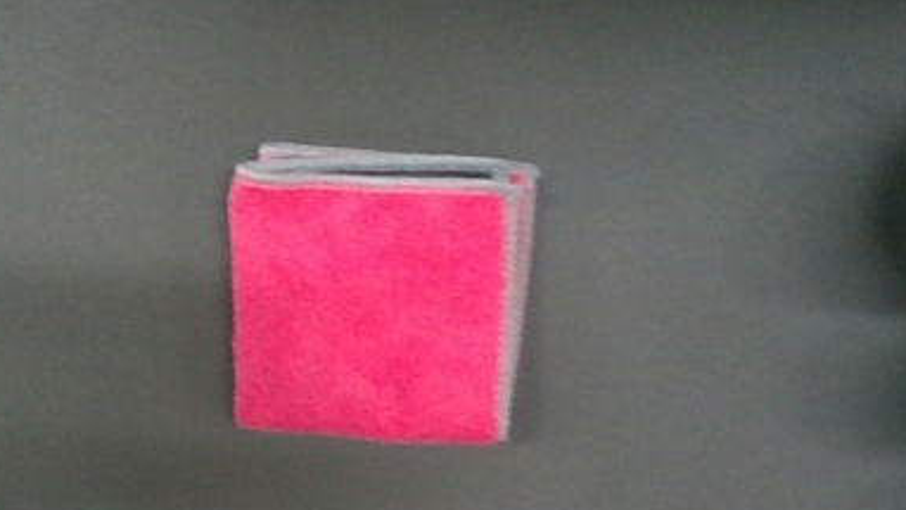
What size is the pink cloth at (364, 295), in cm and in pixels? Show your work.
True size: about 12.3 cm
Edges: (234, 286), (522, 306)
Apparent size = sqrt((522 - 234)^2 + (306 - 286)^2) = 289 px
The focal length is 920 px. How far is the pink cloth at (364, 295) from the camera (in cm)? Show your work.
Depth = focal length * true size / apparent size = 920 * 12.3 / 289 = 39.2 cm
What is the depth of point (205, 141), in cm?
39.3
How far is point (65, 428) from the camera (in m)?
0.435
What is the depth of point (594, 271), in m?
0.391
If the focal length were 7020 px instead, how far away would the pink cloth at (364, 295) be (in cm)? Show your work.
Depth = focal length * true size / apparent size = 7020 * 12.3 / 289 = 298.8 cm
